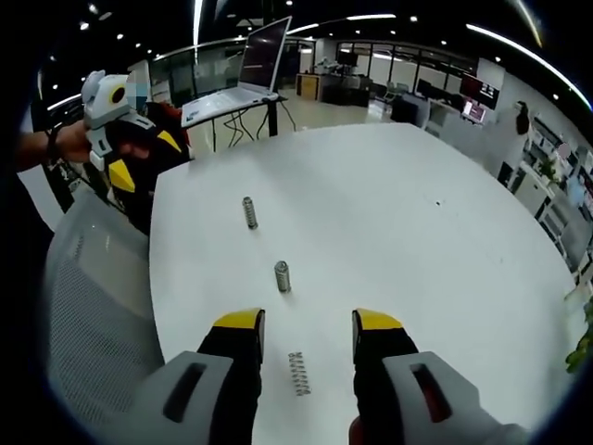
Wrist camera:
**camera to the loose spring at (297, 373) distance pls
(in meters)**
0.172 meters

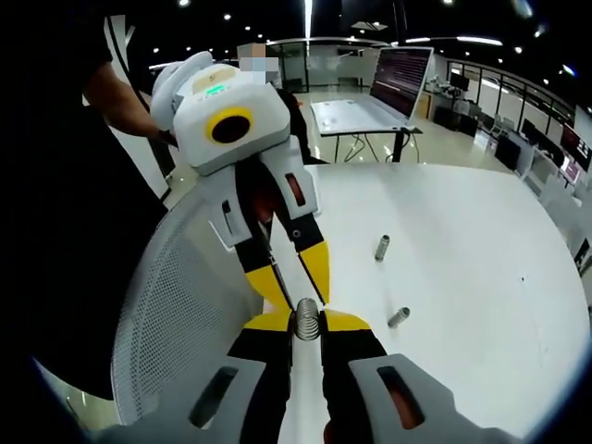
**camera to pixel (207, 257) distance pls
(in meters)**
0.278 meters

